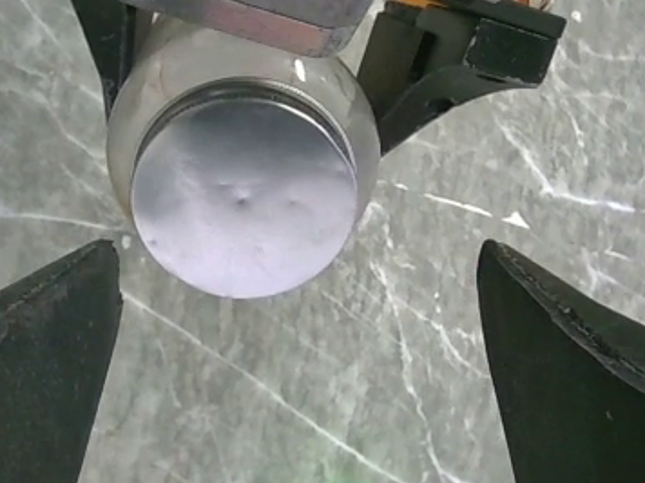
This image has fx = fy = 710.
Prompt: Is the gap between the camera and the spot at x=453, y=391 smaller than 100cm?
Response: yep

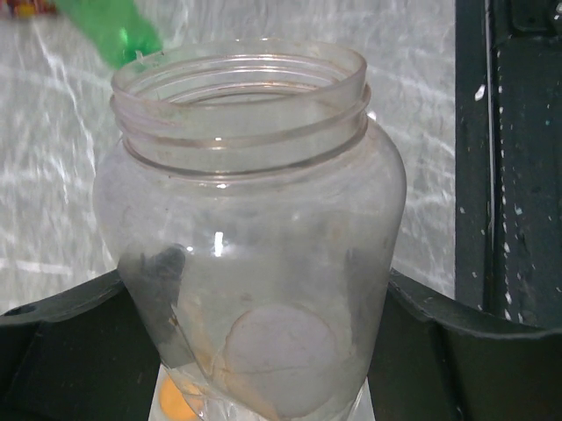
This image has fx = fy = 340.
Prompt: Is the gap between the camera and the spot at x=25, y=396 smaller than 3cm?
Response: nope

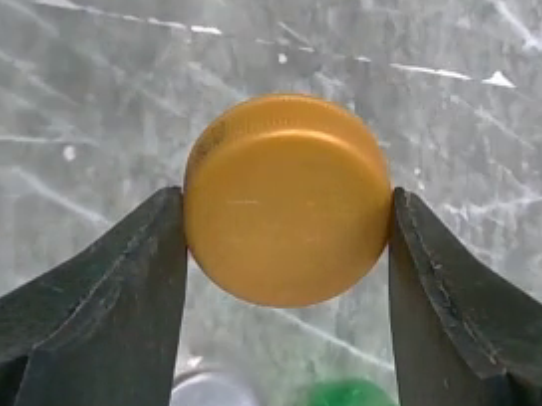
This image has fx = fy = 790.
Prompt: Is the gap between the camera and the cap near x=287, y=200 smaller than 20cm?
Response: yep

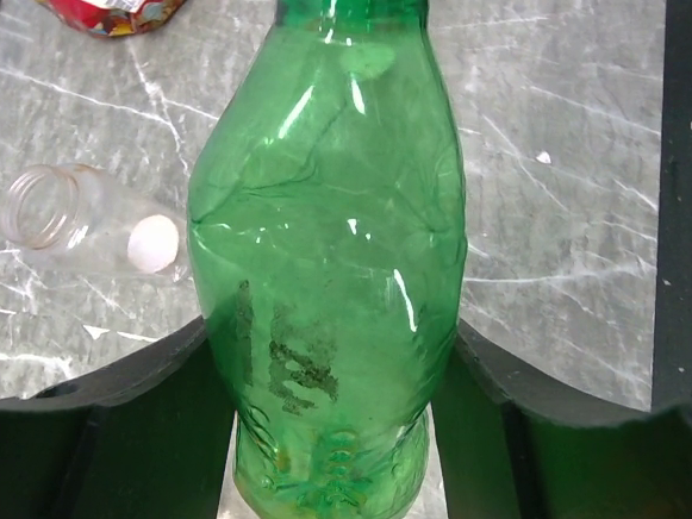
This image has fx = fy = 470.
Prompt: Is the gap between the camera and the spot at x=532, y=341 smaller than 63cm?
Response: yep

